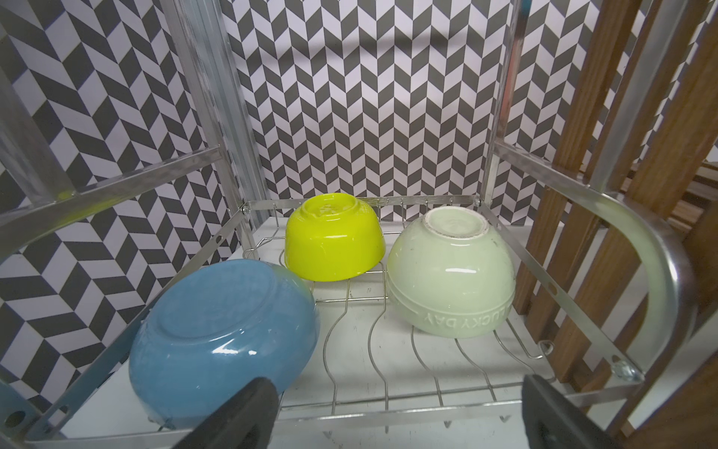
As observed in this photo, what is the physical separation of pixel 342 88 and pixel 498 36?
0.740 ft

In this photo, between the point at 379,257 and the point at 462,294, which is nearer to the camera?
the point at 462,294

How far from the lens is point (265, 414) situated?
8.6 centimetres

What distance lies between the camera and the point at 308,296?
0.673 feet

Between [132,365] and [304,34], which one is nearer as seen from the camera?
[132,365]

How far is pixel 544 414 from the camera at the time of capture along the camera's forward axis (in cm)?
7.9

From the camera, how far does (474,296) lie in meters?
0.188

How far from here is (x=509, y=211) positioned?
0.477 m

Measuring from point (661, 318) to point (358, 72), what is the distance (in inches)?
15.90

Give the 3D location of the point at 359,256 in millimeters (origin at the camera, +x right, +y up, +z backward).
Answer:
(-17, -19, -262)

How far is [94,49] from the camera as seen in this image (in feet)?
0.794

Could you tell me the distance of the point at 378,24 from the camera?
1.124ft

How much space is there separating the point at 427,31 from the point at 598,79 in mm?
248

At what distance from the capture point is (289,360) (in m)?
0.166

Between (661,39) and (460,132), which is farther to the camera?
(460,132)

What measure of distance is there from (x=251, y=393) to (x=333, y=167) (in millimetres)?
405

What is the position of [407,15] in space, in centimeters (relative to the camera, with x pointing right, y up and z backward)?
(4.2, 28.0, -33.6)
